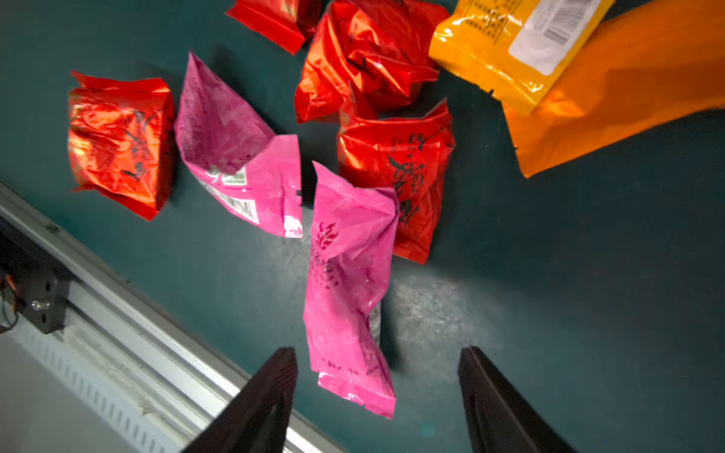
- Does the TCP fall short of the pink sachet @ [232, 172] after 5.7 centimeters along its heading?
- yes
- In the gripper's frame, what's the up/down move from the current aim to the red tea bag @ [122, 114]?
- up 7.3 centimeters
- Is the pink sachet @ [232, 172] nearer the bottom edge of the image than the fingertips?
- no
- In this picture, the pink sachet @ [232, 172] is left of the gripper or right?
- left
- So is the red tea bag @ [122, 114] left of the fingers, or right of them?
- left
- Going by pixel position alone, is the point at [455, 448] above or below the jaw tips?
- below
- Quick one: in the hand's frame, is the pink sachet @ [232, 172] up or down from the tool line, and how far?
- up 4.7 centimeters
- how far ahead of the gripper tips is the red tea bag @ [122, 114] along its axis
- 12.6 centimeters
